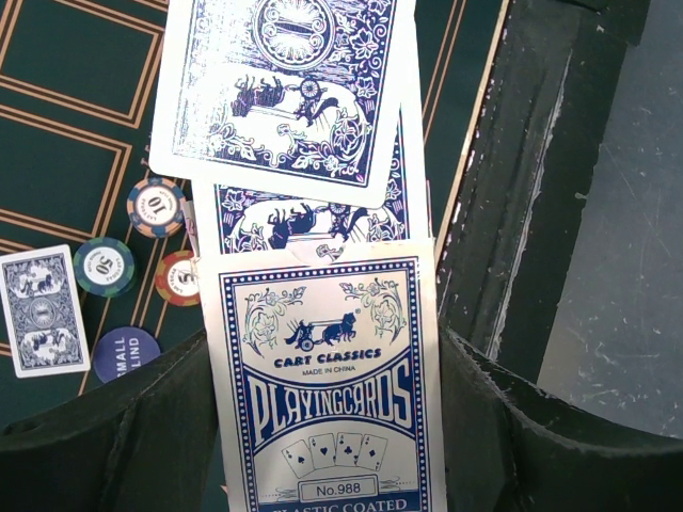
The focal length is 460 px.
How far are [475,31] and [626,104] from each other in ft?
0.497

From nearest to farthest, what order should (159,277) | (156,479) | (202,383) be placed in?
1. (156,479)
2. (202,383)
3. (159,277)

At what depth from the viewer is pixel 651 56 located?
0.401m

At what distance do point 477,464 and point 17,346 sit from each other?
34.9cm

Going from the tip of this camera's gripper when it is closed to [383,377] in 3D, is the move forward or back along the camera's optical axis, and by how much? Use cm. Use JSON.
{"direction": "back", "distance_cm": 1.9}

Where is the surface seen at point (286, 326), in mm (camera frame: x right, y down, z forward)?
(-15, 19, 125)

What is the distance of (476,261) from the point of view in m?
0.380

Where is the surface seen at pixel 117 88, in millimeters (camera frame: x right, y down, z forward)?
(-165, -124, 342)

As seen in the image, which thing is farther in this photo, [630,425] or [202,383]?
[630,425]

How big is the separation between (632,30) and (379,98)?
1.326ft

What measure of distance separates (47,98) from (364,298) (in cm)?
32.7

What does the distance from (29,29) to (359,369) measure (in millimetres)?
363

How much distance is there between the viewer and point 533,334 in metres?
0.384

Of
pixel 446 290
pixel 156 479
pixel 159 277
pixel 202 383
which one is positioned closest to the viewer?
pixel 156 479

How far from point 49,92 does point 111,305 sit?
160 mm

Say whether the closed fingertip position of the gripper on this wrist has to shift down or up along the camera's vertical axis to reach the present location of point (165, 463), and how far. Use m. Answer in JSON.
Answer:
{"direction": "down", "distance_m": 0.017}

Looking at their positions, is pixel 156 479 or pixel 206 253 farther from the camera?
pixel 206 253

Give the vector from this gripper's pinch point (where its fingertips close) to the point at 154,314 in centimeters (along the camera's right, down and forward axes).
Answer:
(-13.6, 1.8, 19.6)

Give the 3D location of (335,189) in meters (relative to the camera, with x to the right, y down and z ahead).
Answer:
(-0.001, -0.018, 0.123)

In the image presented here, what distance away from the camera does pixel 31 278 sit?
12.71 inches

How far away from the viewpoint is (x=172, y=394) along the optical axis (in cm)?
9.8

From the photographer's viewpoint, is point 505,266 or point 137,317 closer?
point 137,317

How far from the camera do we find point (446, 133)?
1.243ft

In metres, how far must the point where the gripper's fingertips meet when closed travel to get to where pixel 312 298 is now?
0.027

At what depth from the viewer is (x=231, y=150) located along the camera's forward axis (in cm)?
12.0

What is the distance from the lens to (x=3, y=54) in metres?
0.331

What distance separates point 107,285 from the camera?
0.318m
